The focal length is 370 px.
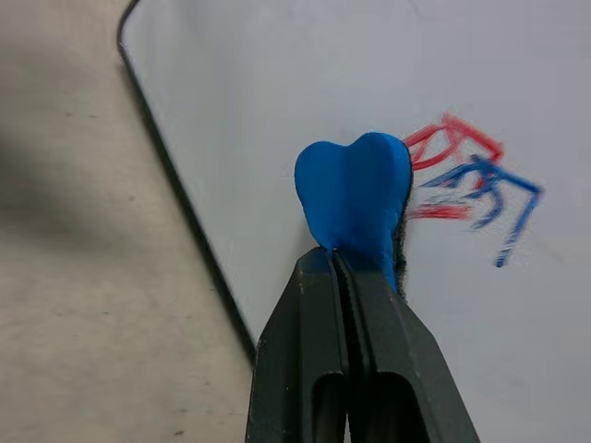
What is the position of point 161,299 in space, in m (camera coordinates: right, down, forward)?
(-0.051, 0.031, 0.143)

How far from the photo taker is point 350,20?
123mm

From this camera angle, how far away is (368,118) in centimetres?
12.0

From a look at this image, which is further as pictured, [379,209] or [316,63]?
[316,63]

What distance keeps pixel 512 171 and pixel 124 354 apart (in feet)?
0.44

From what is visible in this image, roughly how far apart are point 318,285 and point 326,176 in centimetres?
4.3

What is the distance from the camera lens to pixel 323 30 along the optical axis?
128 mm

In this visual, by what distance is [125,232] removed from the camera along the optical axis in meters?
0.15

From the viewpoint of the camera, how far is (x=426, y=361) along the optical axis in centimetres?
6.2

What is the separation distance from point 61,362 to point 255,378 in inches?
3.28

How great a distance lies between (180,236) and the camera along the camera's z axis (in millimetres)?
166

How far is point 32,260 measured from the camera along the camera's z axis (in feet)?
0.40

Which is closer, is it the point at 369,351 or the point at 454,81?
the point at 369,351

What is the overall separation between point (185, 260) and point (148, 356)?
4.5 centimetres

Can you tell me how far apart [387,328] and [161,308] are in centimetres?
10.3

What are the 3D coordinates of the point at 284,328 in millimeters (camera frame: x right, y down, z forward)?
(-1, 20, 69)

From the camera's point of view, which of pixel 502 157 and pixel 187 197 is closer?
pixel 502 157

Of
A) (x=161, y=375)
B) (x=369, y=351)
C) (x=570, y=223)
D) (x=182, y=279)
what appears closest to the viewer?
(x=369, y=351)

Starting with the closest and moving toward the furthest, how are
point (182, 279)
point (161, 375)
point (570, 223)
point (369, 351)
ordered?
point (369, 351)
point (570, 223)
point (161, 375)
point (182, 279)

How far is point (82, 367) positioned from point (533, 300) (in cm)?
13.3

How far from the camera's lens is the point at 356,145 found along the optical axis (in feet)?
0.33

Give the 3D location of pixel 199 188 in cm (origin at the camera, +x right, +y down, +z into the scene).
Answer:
(-4.1, -1.5, 16.6)

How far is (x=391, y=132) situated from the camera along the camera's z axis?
0.12m
